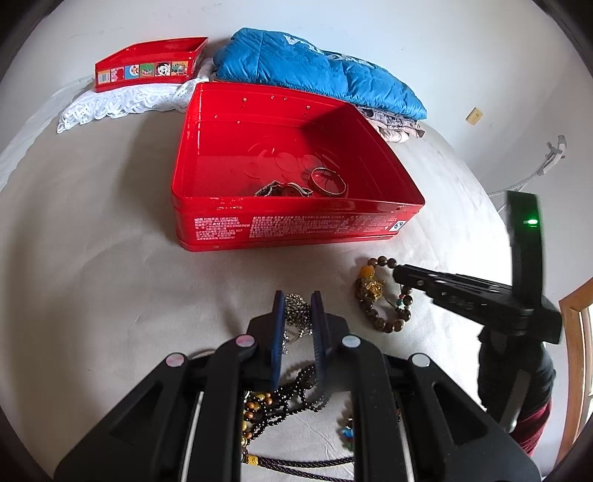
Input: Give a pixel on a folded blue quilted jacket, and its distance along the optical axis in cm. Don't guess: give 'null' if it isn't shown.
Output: (x=318, y=70), 33.7 cm
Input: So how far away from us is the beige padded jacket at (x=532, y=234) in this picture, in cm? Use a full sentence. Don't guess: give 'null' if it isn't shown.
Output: null
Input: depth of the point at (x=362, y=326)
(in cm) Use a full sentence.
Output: From the lens, the point at (x=362, y=326) is about 19.8 cm away.
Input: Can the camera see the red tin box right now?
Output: yes
